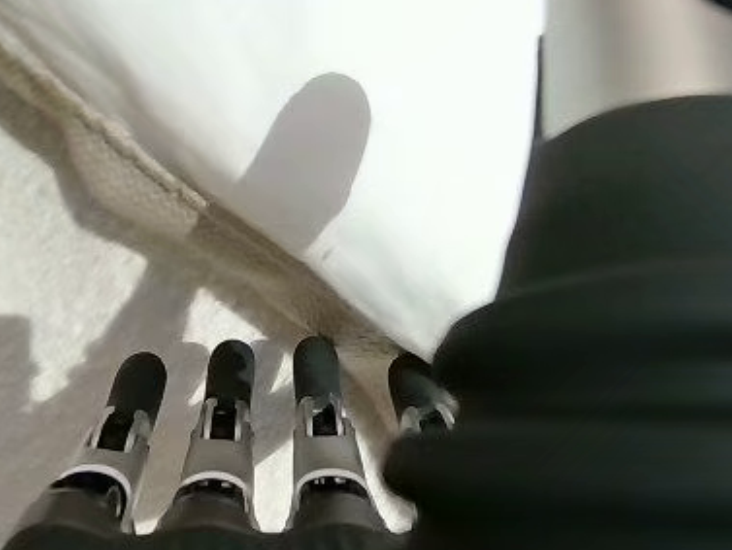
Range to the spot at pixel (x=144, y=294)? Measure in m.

0.162

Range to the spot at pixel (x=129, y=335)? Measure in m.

0.162

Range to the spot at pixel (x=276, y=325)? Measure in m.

0.166

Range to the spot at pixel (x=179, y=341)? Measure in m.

0.164

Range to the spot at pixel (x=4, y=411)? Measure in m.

0.157

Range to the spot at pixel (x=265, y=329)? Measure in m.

0.165

